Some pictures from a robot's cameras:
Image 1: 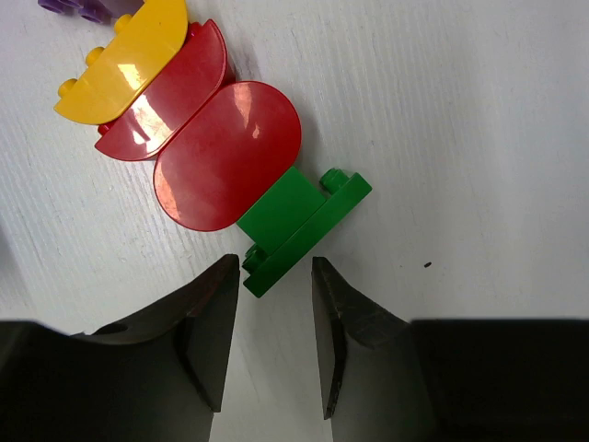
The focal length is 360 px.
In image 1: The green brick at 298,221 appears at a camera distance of 14.2 centimetres.
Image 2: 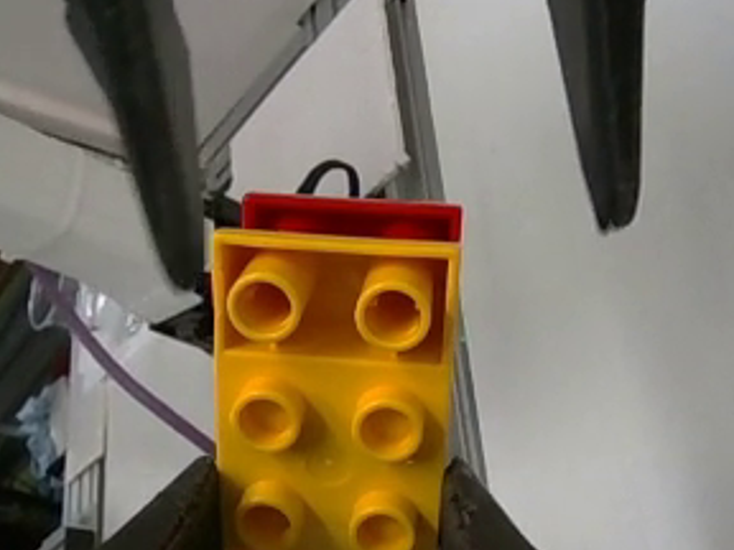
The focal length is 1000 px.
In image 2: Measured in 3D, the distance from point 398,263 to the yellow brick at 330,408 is 2.2 centimetres.
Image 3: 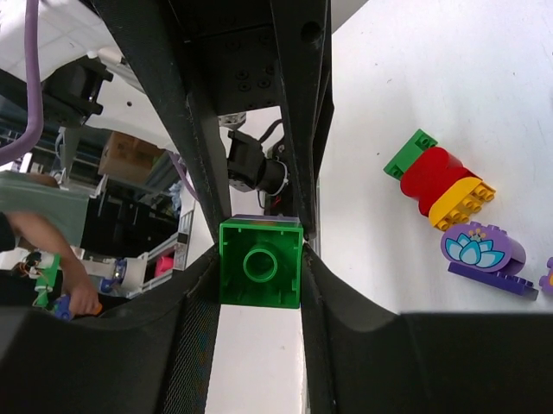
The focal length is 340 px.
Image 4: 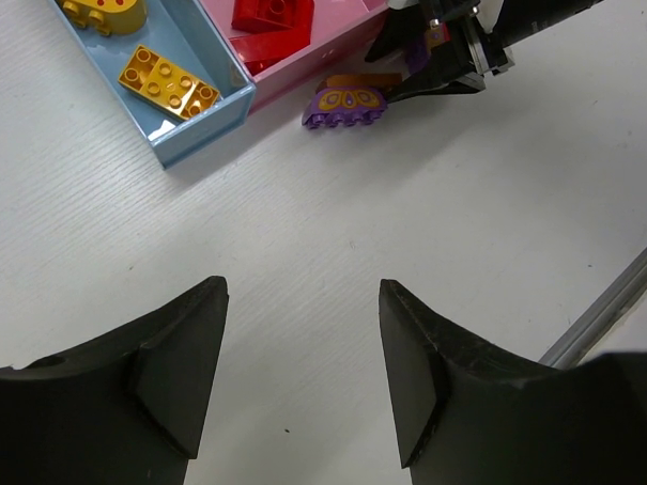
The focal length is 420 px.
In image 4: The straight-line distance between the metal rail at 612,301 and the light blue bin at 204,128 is 42.1 centimetres.
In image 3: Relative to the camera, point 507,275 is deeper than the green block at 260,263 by 14.6 centimetres.
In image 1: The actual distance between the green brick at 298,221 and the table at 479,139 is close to 9.8 centimetres.
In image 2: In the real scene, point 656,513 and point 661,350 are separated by 7.6 centimetres, point to point.
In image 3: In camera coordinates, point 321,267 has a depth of 11.3 centimetres.
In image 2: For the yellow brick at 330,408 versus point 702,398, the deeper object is point 702,398.
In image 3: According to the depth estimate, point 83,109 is 39.4 centimetres from the camera.
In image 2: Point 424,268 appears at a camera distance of 12.7 centimetres.
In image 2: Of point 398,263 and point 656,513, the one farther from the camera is point 656,513.
